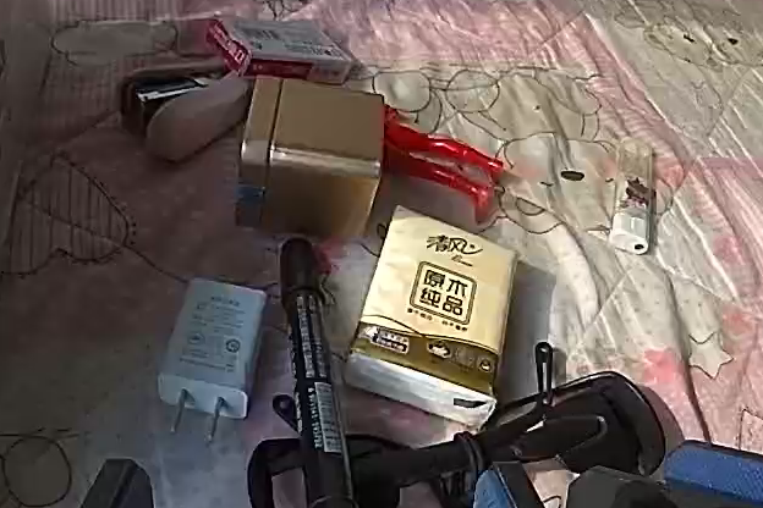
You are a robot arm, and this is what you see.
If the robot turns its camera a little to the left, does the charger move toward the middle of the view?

Yes

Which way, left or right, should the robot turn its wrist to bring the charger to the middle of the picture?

Left

